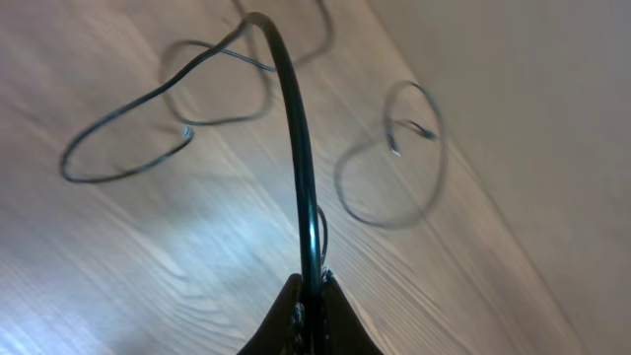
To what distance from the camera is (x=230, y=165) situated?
47.7 cm

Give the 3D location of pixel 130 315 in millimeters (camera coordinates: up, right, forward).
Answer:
(-178, -243, 414)

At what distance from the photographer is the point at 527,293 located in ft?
2.40

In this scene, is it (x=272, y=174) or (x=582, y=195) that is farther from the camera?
(x=582, y=195)

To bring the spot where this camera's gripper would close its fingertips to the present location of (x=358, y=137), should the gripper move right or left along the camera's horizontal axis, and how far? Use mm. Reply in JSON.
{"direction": "right", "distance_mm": 75}

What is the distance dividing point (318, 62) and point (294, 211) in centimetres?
25.7

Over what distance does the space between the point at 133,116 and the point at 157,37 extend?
11.8 centimetres

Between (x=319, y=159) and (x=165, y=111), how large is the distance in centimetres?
24.3

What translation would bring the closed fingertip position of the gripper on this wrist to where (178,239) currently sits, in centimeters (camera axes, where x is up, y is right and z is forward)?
(-5.0, -19.0, 34.7)

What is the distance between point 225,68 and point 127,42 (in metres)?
0.13

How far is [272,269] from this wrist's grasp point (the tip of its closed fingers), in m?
0.42

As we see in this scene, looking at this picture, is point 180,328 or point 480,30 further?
point 480,30

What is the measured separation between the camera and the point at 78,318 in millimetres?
391

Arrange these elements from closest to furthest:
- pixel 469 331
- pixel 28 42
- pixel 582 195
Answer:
pixel 28 42 < pixel 582 195 < pixel 469 331

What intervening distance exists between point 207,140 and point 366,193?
0.28 metres

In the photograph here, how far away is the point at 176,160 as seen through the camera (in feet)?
1.47

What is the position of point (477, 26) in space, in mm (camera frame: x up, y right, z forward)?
(237, 251, 494)

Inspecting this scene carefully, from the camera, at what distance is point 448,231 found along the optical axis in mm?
643

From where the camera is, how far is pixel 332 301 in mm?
74

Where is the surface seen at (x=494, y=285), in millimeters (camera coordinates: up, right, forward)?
(-232, 385, 688)

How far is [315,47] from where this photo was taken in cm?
54.7

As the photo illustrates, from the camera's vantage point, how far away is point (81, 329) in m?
0.39

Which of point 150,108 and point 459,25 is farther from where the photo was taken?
point 459,25

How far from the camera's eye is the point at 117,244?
0.41 meters

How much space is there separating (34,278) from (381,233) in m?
0.49

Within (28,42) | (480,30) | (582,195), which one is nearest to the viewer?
(28,42)

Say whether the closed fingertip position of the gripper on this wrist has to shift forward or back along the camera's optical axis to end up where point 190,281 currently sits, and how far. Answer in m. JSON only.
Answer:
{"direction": "forward", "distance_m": 0.350}
